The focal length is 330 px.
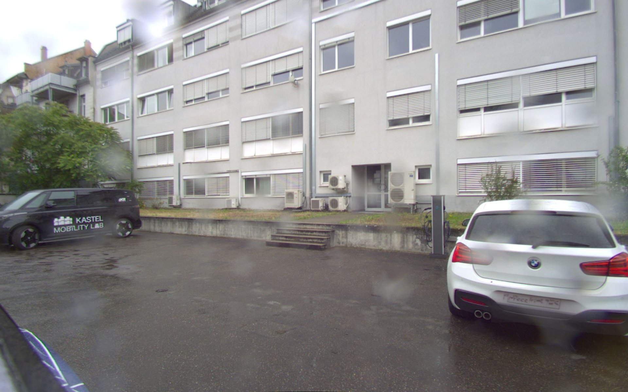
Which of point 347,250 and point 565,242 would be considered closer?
point 565,242

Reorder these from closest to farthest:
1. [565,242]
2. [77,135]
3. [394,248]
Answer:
[565,242], [394,248], [77,135]

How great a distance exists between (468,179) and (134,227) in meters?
13.3

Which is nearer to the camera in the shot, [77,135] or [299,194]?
[299,194]

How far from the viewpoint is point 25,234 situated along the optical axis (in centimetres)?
1001

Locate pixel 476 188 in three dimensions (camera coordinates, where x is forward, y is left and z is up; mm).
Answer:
(12648, -6465, 233)

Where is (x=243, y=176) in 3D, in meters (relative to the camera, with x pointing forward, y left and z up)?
(18.87, 3.77, 1.05)

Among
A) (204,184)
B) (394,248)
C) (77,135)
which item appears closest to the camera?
(394,248)

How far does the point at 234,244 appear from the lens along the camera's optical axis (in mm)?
10652

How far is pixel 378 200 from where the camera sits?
18.6 m

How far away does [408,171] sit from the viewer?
547 inches

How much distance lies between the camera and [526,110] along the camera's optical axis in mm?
11888

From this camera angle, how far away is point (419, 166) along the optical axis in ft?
45.4

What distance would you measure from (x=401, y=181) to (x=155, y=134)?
1807 cm

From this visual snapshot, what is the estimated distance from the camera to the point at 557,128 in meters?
11.4

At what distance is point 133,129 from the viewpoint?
24627 mm

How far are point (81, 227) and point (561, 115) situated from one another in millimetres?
17033

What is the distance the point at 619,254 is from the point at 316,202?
13142 mm

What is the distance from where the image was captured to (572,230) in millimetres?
3106

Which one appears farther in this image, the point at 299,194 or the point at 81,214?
the point at 299,194

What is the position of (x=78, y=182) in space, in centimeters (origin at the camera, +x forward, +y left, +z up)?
(2309, 1635, 85)

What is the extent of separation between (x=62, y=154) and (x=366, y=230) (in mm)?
21290

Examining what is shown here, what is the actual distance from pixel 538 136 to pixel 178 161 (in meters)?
19.9
